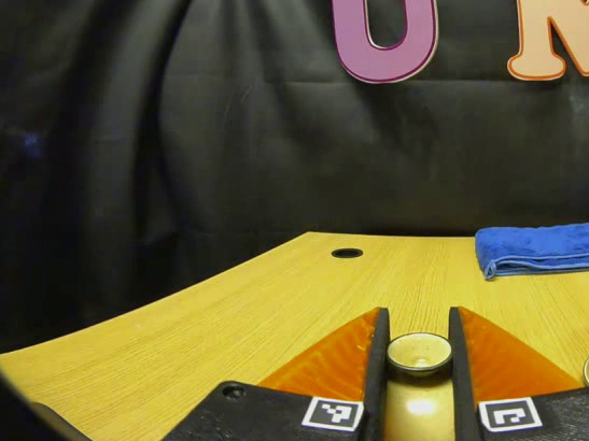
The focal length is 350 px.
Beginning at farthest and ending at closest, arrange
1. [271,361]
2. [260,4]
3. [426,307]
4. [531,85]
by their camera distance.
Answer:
[260,4] → [531,85] → [426,307] → [271,361]

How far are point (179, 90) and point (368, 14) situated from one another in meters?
0.407

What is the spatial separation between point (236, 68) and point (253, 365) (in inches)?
24.31

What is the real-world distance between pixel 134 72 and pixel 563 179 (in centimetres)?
82.3

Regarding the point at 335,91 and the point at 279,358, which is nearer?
the point at 279,358

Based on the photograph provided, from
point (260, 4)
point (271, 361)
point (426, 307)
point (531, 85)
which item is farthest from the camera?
point (260, 4)

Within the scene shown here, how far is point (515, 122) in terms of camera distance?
19.40 inches

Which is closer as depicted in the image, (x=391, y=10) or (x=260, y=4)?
(x=391, y=10)

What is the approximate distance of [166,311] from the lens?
373 millimetres

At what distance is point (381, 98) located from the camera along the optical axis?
1.971 feet

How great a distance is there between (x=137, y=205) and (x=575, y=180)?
803mm

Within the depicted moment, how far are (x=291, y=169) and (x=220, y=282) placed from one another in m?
0.342

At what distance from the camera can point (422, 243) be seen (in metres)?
0.605

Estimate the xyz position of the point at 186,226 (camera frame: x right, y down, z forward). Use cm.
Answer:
(-21.5, 2.0, 66.2)

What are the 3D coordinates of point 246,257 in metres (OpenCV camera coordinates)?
(-0.105, 0.089, 0.726)

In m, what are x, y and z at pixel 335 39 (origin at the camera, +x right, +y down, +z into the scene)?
(0.060, -0.416, 0.615)

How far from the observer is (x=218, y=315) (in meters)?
0.366

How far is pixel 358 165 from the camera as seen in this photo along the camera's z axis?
658 millimetres

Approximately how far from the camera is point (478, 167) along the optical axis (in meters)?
0.551

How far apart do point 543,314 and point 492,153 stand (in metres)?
0.381

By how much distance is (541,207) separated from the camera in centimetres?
51.5

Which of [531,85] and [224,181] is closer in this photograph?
[531,85]

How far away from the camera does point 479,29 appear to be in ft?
1.544
